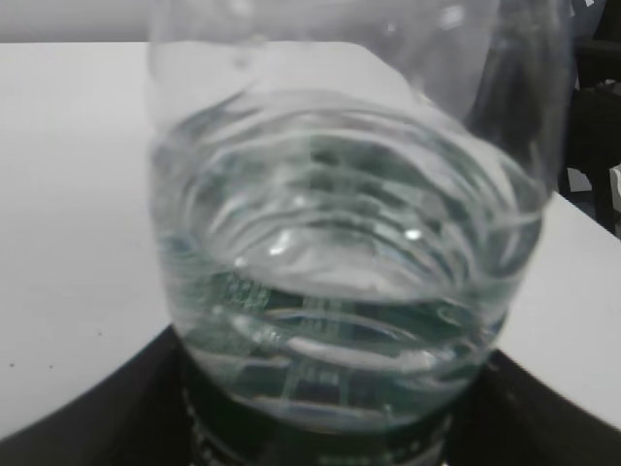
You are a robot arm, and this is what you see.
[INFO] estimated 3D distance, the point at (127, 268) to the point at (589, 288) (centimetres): 20
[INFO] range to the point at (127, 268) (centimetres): 20
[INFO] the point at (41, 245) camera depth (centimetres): 21
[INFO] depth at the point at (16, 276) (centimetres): 19
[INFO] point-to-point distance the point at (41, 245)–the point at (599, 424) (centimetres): 21
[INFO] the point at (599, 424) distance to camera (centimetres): 7
